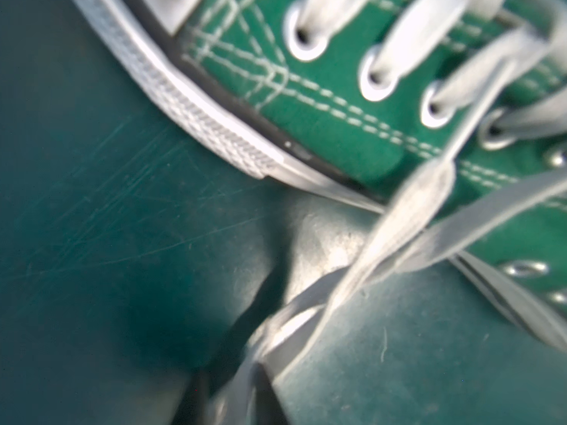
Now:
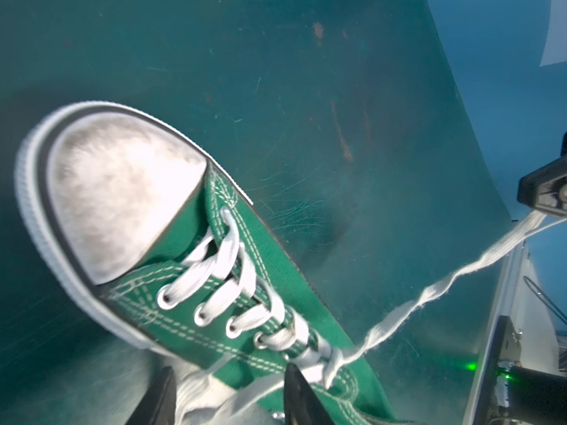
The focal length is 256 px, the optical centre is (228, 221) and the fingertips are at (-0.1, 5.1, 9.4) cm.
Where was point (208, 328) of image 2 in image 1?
[387, 105]
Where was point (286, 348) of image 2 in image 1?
out of view
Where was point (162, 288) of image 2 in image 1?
[292, 7]
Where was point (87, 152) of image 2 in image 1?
out of view
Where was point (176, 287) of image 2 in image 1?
[318, 0]
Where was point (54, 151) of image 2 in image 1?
out of view
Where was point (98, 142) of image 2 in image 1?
out of view
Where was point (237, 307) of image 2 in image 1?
[450, 54]
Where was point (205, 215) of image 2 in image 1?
out of view
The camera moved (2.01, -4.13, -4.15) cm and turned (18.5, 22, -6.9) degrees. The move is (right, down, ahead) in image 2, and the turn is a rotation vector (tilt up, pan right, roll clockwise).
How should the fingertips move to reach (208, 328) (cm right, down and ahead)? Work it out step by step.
Same point in image 1: (387, 105)
Lens distortion: small, but non-square pixels can throw off triangulation
Depth by eye ≈ 10.8 cm
Right of the camera ≈ -0.8 cm
Down from the camera ≈ 4.2 cm
From the fingertips = (right, down, depth) - fingertips = (-0.8, 4.2, 10.8) - (-0.1, 5.1, 9.4) = (-0.7, -0.9, 1.4) cm
Is that point where the fingertips would close? no
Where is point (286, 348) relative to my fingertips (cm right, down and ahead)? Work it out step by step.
Same point in image 1: out of view, so can't triangulate
Depth by eye ≈ 11.6 cm
Right of the camera ≈ 2.6 cm
Down from the camera ≈ 5.3 cm
From the fingertips = (right, down, depth) - fingertips = (2.6, 5.3, 11.6) - (-0.1, 5.1, 9.4) = (2.7, 0.2, 2.2) cm
Is that point where the fingertips would close? no
